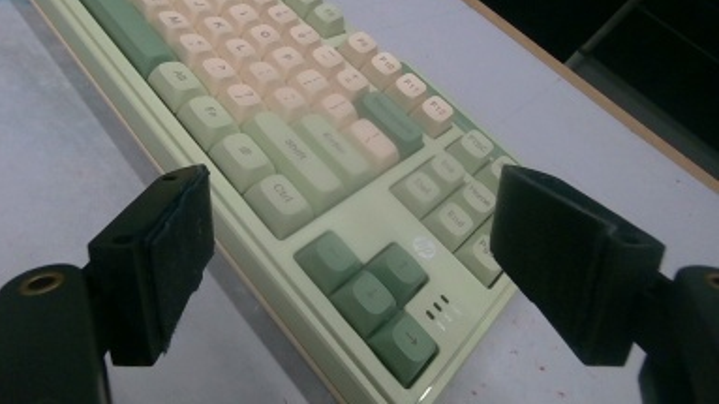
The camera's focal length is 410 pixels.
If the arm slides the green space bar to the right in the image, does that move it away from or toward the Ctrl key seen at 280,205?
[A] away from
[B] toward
B
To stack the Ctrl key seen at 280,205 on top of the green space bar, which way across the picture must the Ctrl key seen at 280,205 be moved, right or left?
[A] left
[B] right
A
